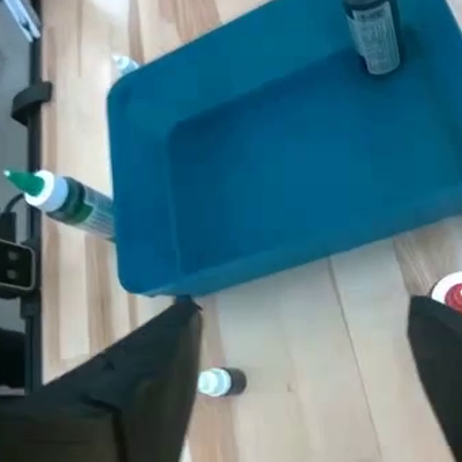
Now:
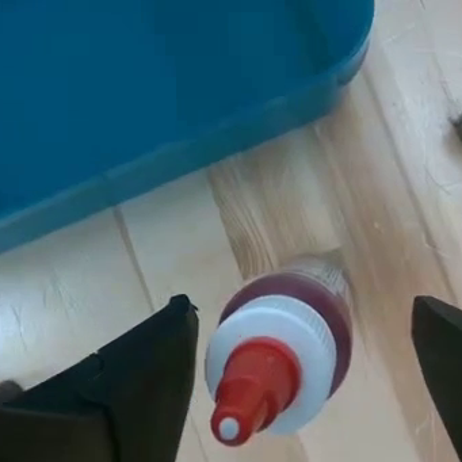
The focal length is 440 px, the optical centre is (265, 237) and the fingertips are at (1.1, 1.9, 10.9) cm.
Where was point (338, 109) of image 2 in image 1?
out of view
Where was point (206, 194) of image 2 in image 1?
[391, 254]
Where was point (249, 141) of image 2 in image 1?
[421, 221]
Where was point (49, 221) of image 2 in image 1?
[281, 262]
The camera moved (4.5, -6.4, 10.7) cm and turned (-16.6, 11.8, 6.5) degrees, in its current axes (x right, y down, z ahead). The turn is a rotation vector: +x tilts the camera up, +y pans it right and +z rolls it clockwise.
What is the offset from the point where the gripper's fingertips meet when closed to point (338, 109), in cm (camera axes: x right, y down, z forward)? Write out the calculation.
Same point in image 1: out of view, so can't triangulate
Depth: about 18.1 cm
Right of the camera = (x - centre x) * depth / focal length = (338 - 265) * 18.1 / 440 = 3.0 cm
Down from the camera = (y - centre y) * depth / focal length = (109 - 237) * 18.1 / 440 = -5.3 cm
From the fingertips = (right, down, depth) - fingertips = (3.0, -5.3, 18.1) - (1.1, 1.9, 10.9) = (1.9, -7.2, 7.2) cm
Between the fingers? no
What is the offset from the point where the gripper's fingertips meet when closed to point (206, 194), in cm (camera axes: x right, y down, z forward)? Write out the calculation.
Same point in image 1: (391, 254)
Lens distortion: small
Corrected for the turn = (391, 254) rotated by (16.6, -11.8, -6.5) degrees = (293, 116)
Parallax in x = 293 - 206 = 87 px
Pixels from centre = 293 - 265 = 28 px
Depth = (focal length * move right - pixels from centre * move ahead) / parallax = (440 * 4.5 - 28 * 10.7) / 87 = (1980 - 299.6) / 87 = 1680.4 / 87 = 19.3 cm
Right of the camera = (x - centre x) * depth / focal length = (206 - 265) * 19.3 / 440 = -2.6 cm
Down from the camera = (y - centre y) * depth / focal length = (194 - 237) * 19.3 / 440 = -1.9 cm
From the fingertips = (right, down, depth) - fingertips = (-2.6, -1.9, 19.3) - (1.1, 1.9, 10.9) = (-3.7, -3.8, 8.4) cm
Between the fingers? no
